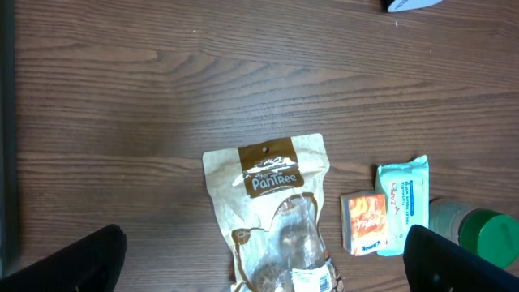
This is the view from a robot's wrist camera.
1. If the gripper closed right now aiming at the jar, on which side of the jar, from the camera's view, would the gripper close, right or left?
left
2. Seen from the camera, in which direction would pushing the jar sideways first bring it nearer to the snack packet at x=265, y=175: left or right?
left
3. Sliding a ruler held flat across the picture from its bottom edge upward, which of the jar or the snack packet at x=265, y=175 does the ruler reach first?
the jar
